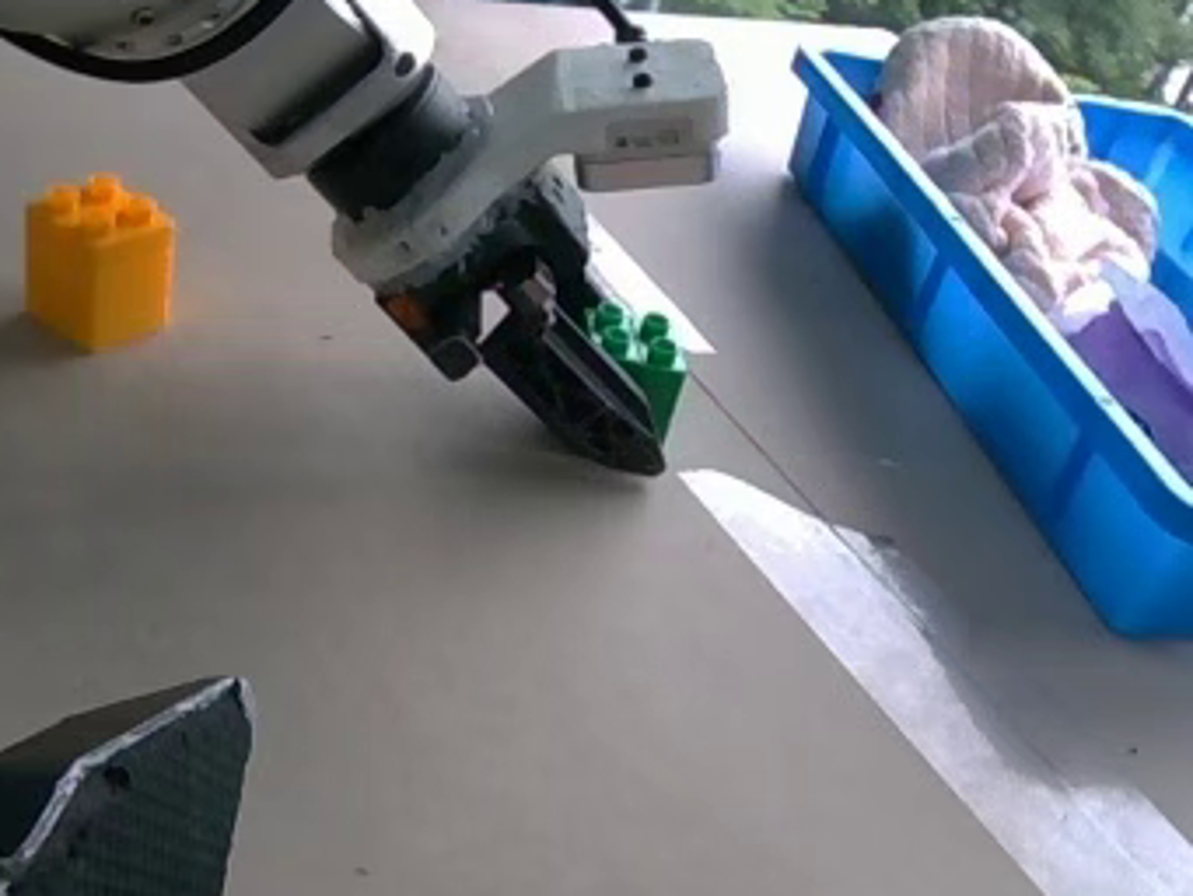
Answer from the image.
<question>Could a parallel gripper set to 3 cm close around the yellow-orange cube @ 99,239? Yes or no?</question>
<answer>No</answer>
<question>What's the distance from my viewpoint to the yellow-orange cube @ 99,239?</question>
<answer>Depth: 39.1 cm.</answer>
